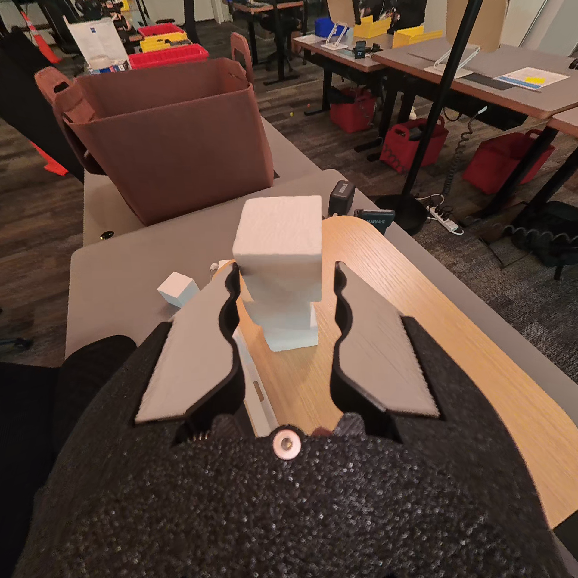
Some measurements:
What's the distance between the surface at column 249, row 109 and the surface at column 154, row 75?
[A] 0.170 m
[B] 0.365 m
B
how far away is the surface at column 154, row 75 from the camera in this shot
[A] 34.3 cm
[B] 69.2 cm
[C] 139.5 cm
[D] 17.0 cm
B
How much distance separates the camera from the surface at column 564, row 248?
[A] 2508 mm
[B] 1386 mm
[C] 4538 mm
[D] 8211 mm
B
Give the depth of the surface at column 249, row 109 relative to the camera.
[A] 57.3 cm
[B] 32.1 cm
A
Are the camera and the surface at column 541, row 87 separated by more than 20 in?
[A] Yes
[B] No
A
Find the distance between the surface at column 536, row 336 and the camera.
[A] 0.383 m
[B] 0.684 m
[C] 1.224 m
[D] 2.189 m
C
